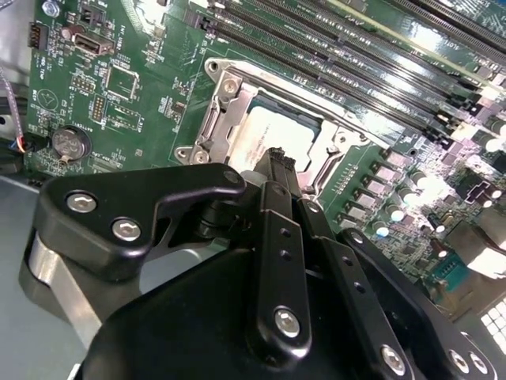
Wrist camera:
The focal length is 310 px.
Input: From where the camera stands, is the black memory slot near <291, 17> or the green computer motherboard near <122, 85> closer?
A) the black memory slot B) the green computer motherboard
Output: A)
